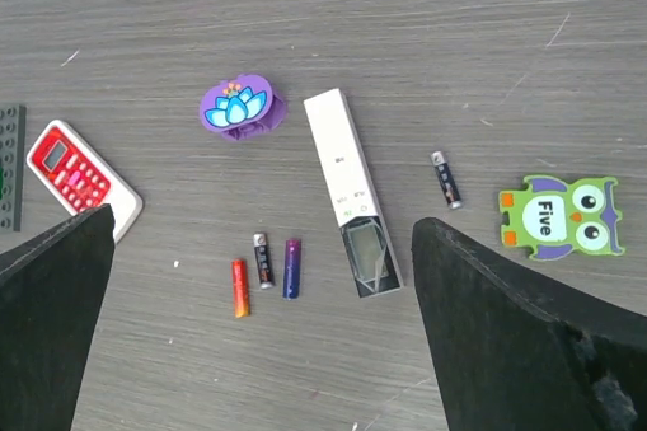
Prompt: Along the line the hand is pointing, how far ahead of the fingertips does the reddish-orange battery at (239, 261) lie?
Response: Approx. 13.2 cm.

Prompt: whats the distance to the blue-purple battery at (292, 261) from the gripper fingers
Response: Approx. 27.4 cm.

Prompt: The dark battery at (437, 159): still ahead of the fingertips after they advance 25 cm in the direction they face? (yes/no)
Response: No.

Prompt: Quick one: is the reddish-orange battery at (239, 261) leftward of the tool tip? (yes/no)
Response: Yes.

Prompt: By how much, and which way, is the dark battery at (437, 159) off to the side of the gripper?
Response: Right 12.1 cm.

